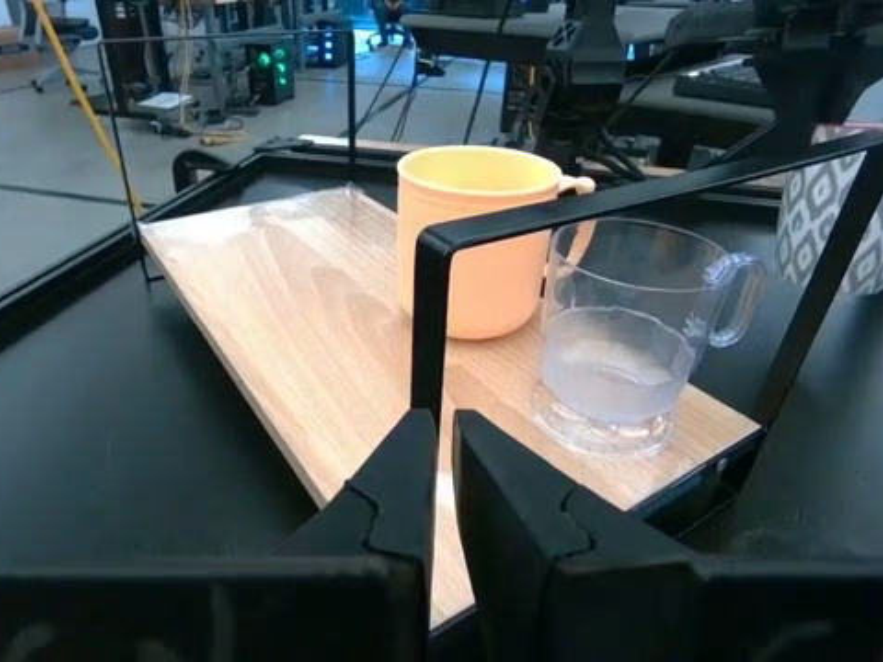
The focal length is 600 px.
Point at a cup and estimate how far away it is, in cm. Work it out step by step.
Position in the image: (655, 273)
Edge pixels: (630, 452), (662, 227)
Size in pixels = sqrt((662 - 630)^2 + (452 - 227)^2) = 227 px
Actual size ≈ 10.5 cm
Distance from the camera = focal length * actual size / size in pixels = 600 * 10.5 / 227 = 27.8 cm
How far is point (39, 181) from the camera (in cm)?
347.1
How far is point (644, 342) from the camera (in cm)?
24.5
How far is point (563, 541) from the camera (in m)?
0.06
